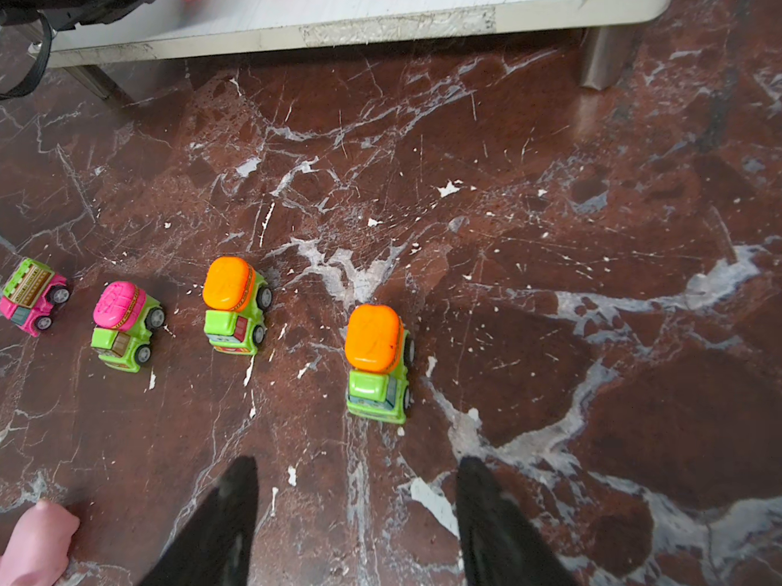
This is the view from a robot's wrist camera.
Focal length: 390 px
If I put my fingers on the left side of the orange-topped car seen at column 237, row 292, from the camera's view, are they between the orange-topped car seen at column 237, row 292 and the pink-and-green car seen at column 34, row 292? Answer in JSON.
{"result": "yes"}
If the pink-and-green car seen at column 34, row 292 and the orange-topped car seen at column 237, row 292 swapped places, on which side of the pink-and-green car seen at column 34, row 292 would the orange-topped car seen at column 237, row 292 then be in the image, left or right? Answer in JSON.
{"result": "left"}
